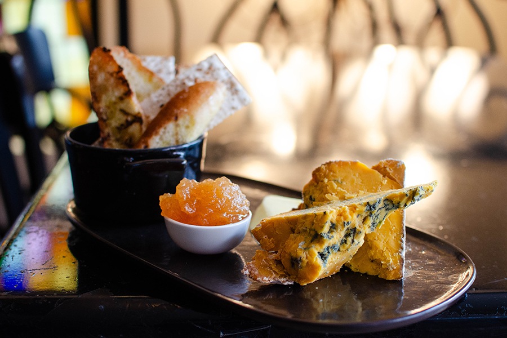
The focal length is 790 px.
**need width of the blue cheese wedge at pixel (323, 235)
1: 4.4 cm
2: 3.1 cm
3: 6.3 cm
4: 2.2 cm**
1

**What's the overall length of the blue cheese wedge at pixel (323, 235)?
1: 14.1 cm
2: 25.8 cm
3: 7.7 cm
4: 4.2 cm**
1

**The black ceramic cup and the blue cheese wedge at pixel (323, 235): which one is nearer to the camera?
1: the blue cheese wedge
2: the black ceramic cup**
1

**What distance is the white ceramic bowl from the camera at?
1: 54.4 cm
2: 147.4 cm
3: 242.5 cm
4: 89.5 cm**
1

